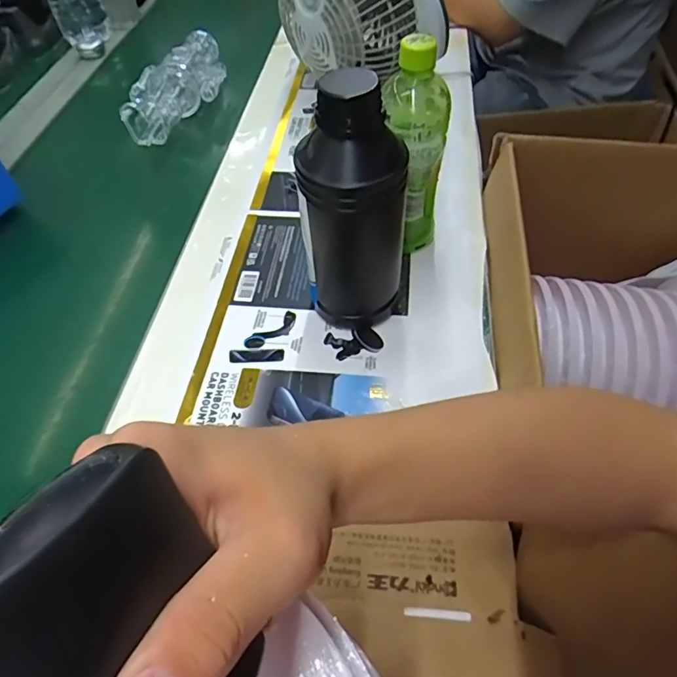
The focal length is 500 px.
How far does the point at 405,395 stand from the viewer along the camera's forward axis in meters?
0.441

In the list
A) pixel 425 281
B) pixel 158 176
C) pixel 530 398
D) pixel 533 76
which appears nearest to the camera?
pixel 530 398

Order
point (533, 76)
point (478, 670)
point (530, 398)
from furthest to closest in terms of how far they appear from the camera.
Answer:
point (533, 76) → point (478, 670) → point (530, 398)

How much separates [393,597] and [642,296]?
0.379 m

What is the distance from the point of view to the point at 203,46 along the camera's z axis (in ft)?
2.601

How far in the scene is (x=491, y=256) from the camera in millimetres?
530

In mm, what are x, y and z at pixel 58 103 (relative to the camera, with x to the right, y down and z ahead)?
(-462, -388, 826)

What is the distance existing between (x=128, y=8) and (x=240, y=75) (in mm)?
574

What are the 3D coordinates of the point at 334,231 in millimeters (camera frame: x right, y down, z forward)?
(-3, -87, 404)

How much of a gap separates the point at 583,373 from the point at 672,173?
26.9 centimetres

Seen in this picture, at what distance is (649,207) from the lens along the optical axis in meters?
0.572

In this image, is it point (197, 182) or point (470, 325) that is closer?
point (470, 325)

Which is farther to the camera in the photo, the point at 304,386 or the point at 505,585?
the point at 304,386

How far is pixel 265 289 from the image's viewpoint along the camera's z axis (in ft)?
1.735

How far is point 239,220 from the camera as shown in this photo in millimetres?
595

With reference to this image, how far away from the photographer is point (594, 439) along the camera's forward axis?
0.921ft

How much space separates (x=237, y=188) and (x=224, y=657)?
581mm

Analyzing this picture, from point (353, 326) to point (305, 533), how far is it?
34.4 cm

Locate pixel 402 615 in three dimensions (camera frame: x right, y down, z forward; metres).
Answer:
(0.044, 0.188, 0.339)

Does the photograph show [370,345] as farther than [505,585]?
Yes

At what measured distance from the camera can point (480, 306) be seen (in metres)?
0.500

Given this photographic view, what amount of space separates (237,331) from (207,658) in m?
0.387

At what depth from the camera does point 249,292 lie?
0.530 m
